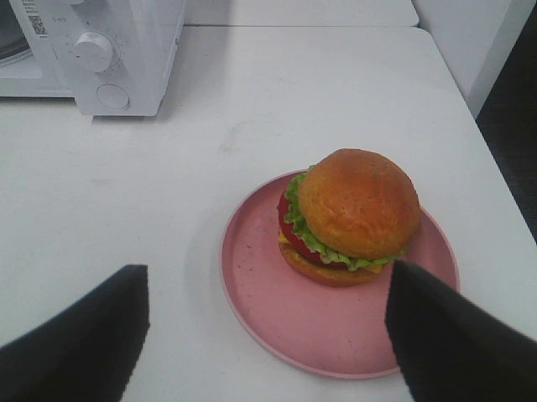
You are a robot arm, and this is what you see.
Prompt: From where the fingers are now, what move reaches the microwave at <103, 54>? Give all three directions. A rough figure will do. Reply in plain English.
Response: To get to the microwave at <103, 54>: 6 in to the left, 2 in up and 14 in forward.

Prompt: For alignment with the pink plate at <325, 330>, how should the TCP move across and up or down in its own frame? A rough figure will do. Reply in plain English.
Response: Move 2 in to the right and 7 in down.

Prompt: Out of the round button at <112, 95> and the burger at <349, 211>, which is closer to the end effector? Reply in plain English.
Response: Go with the burger.

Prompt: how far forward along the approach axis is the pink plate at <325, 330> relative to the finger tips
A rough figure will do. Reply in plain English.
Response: I'd say 7 in.

